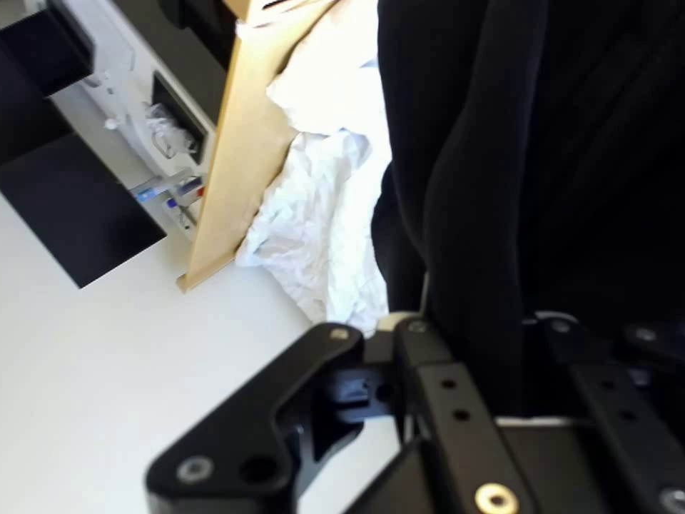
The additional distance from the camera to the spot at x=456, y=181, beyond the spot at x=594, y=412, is 3.7 centimeters.
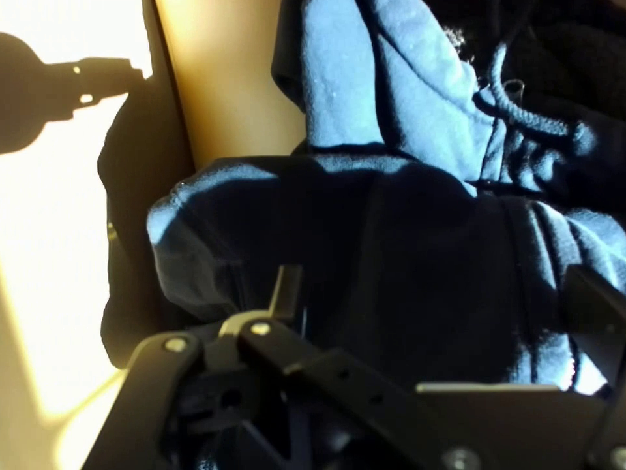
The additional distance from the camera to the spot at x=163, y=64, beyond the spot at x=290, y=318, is 35.2 centimeters.
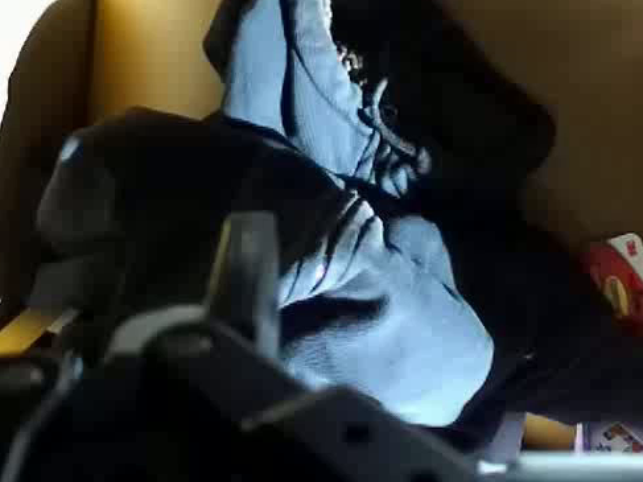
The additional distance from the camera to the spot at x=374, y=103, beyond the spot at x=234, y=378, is 55.7 centimeters.
